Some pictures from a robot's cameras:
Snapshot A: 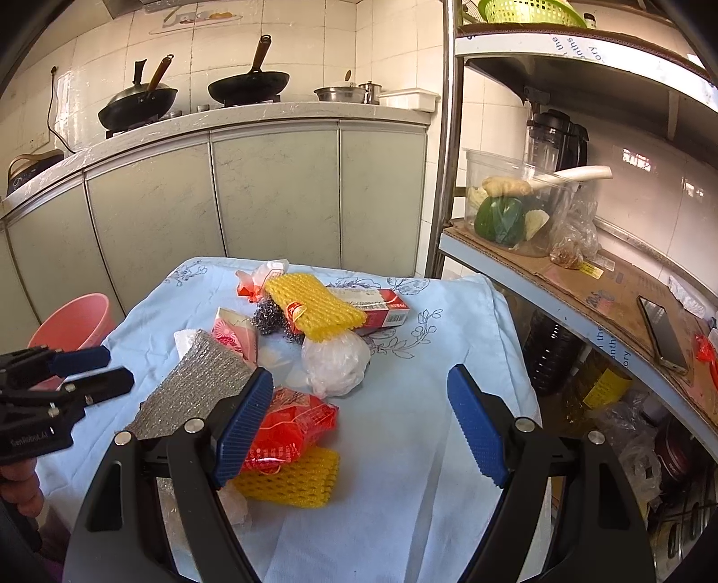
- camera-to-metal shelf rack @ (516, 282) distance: 15.4 inches.
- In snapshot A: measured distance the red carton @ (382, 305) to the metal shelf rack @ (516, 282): 9.9 inches.
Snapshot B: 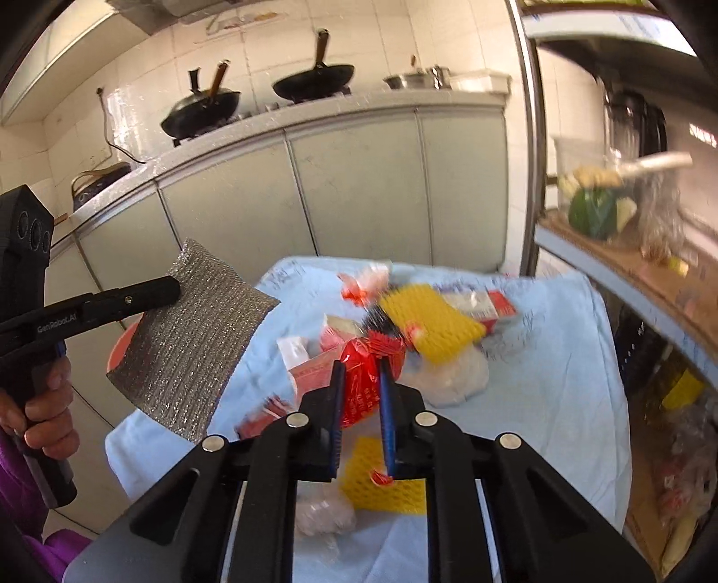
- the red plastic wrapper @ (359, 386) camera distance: 4.9 inches.
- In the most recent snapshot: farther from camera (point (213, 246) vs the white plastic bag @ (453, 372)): Point (213, 246).
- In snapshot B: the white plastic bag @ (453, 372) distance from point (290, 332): 8.5 inches.
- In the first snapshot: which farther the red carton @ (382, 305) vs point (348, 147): Point (348, 147).
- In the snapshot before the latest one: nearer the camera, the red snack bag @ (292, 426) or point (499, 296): The red snack bag @ (292, 426).
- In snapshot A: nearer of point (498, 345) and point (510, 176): Point (498, 345).
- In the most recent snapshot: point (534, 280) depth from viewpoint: 11.9 inches.
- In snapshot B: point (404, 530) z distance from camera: 5.6 inches.
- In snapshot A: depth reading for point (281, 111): 24.7 inches.
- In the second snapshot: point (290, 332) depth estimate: 13.5 inches.
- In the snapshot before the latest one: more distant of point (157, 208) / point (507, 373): Point (157, 208).
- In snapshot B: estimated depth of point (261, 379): 11.4 inches.
